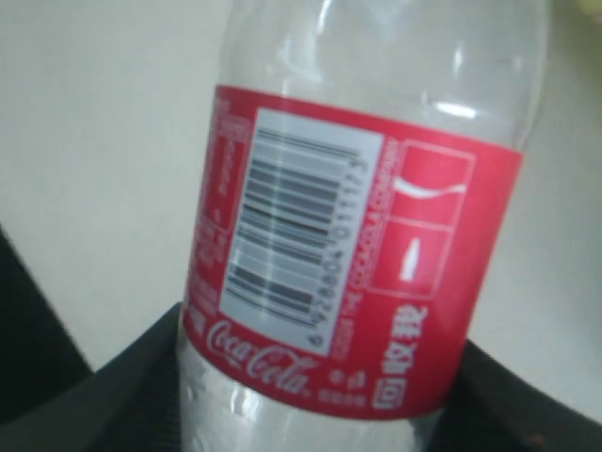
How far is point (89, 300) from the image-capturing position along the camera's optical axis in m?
0.303

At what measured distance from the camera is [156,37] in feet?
0.914

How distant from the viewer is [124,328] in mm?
305

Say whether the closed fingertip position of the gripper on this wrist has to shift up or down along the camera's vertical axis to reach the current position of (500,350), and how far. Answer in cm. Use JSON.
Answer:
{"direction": "down", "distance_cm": 5.3}

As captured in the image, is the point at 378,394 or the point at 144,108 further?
the point at 144,108

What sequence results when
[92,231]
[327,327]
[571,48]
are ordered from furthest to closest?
[92,231]
[571,48]
[327,327]

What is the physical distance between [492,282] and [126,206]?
0.762ft

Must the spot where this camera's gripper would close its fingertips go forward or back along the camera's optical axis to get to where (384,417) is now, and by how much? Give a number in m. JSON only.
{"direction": "back", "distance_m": 0.051}

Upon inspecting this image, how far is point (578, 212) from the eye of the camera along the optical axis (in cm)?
28.6

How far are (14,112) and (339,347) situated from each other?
29.7cm

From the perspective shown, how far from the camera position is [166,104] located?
28.4cm

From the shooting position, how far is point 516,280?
0.938ft

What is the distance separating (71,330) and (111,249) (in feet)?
0.203

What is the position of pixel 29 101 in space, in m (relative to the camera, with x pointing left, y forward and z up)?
(0.166, 0.288, 0.065)

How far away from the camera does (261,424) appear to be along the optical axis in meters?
0.069

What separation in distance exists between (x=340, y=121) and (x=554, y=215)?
26.8cm

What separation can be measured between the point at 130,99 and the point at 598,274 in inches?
12.14

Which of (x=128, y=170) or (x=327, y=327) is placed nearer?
(x=327, y=327)

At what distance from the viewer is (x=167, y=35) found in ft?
0.913

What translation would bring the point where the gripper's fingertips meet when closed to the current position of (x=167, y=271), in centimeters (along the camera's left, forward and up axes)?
(8.6, 17.9, -0.7)

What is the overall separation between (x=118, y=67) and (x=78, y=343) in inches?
7.05

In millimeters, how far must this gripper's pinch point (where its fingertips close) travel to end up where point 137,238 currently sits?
206

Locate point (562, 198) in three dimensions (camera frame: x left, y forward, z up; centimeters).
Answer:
(-15.9, 28.4, 0.6)

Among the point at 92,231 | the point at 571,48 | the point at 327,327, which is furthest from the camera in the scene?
the point at 92,231

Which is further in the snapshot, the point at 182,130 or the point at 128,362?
the point at 182,130

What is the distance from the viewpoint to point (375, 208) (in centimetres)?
6.6

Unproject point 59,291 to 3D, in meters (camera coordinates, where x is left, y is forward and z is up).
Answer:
(0.155, 0.303, -0.054)
